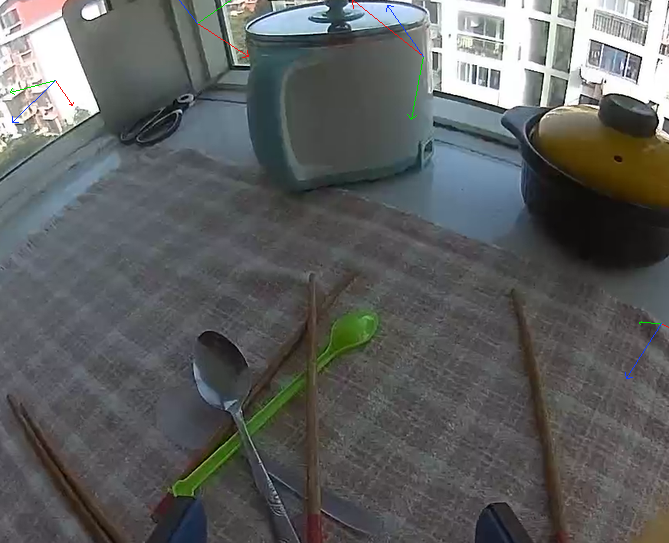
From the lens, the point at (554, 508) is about 20.3 centimetres away.
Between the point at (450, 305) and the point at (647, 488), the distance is 17.6 centimetres.
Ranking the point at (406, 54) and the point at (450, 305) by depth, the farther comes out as the point at (406, 54).
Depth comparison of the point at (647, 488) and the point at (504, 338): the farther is the point at (504, 338).
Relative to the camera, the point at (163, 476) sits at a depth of 24.2 centimetres.
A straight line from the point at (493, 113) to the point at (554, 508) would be 42.6 centimetres long.
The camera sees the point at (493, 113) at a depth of 49.6 centimetres.
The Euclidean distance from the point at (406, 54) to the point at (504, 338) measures 24.6 centimetres.
